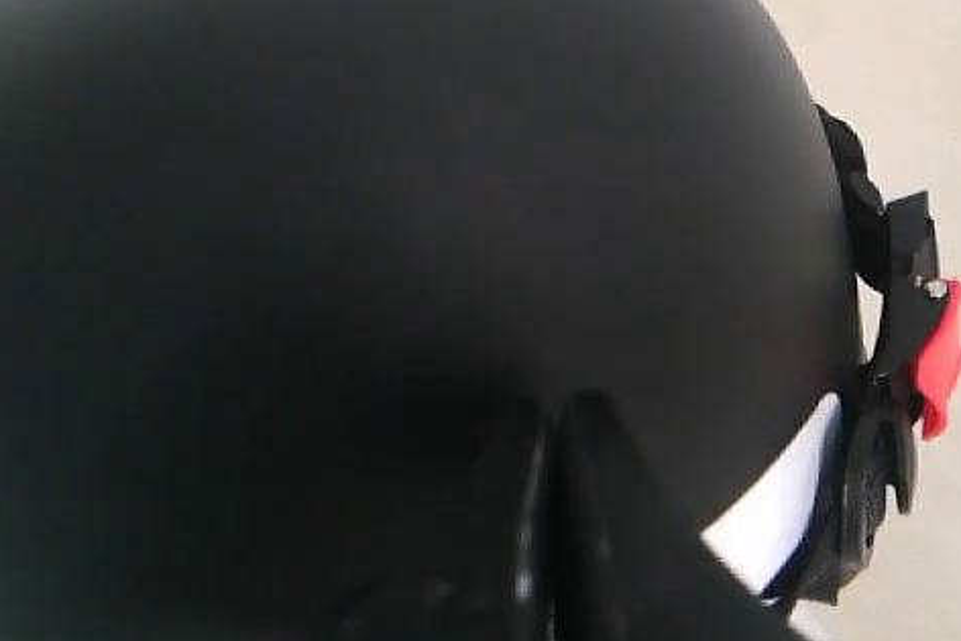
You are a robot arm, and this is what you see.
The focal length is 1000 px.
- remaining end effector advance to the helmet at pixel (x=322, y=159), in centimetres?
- 1.3 cm
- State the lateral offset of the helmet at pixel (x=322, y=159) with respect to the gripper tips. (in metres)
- left by 0.028 m
